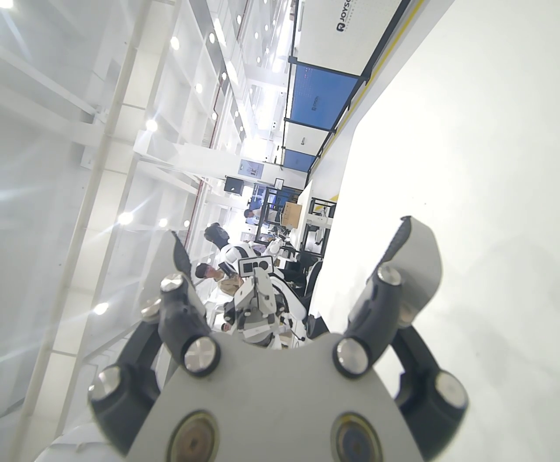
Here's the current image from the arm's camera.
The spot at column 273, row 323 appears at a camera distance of 0.292 m.
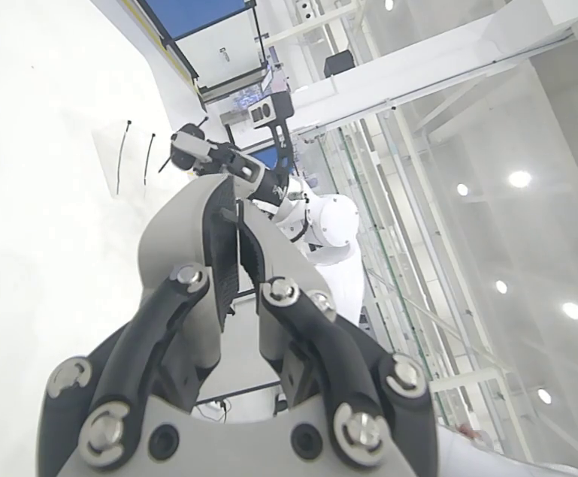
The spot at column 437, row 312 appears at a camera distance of 5.570 m.
